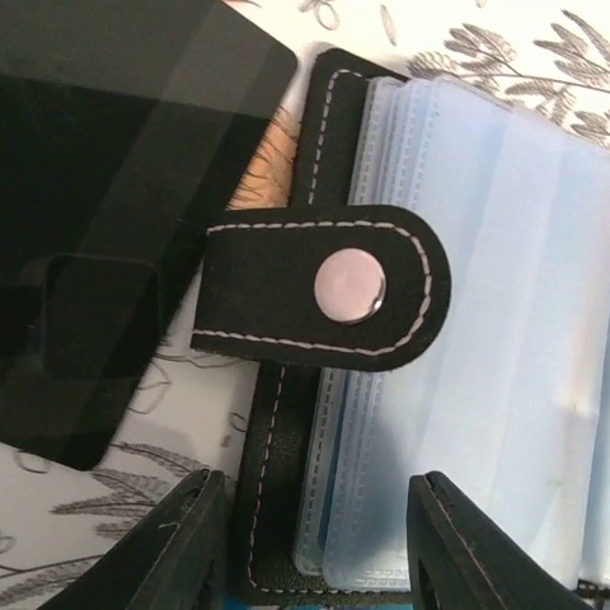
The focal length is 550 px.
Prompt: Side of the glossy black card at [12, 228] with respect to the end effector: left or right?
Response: Left, judging by the image.

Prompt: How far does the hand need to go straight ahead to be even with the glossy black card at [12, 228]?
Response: The glossy black card at [12, 228] is 1.1cm ahead.

